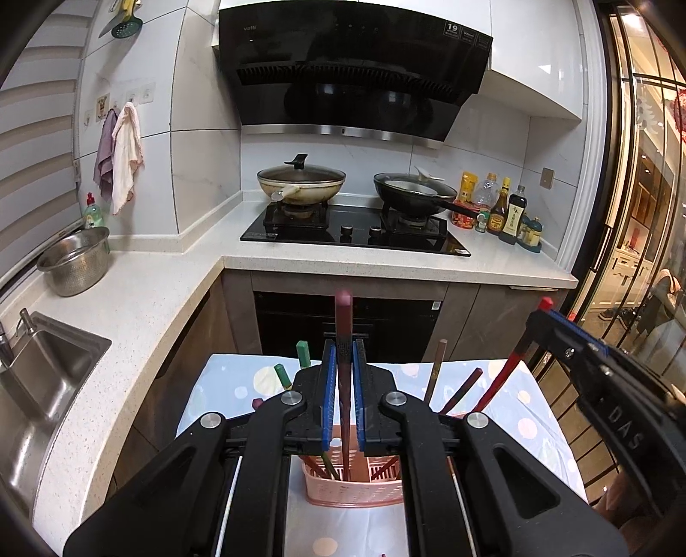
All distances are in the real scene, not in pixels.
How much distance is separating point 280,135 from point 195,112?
48.5 cm

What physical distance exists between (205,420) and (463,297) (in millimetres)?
846

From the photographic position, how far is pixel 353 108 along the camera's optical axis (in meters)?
0.890

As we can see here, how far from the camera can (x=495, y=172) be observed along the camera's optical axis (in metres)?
1.122

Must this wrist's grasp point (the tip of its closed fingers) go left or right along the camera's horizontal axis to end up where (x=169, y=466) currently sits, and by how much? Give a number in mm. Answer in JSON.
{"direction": "left", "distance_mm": 46}

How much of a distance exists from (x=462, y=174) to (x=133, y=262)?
1.391 m

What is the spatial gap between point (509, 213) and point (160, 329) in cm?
125.8

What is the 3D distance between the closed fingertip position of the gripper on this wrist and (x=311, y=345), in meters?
0.785

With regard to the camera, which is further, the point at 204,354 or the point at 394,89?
the point at 394,89

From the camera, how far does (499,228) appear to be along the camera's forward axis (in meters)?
1.040

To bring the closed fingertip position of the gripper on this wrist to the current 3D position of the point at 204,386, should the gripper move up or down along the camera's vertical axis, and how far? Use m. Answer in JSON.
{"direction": "down", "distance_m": 0.152}

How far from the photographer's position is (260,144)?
1.045 m

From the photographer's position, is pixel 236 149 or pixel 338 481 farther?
pixel 236 149

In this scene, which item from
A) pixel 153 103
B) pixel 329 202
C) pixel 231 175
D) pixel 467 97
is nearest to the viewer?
pixel 153 103

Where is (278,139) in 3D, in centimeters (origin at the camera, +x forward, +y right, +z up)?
(103.9, -29.2, 62.0)

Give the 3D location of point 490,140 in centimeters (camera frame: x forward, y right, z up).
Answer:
(104.0, 73.4, 68.7)

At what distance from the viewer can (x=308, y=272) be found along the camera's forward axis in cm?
71.2

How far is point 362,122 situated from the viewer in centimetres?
94.8

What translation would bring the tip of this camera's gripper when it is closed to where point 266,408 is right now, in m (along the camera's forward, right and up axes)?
(-0.057, -0.024, -0.006)

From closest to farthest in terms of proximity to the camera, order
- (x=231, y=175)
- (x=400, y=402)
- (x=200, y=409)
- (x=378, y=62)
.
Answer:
(x=400, y=402), (x=200, y=409), (x=378, y=62), (x=231, y=175)

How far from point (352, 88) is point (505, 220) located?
2.791ft

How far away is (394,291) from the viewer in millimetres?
768

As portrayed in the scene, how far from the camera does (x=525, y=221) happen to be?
988mm

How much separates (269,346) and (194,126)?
78.0cm

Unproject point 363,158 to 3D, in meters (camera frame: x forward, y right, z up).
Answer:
(1.100, 0.088, 0.536)

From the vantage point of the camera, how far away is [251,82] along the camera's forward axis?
74.2 centimetres
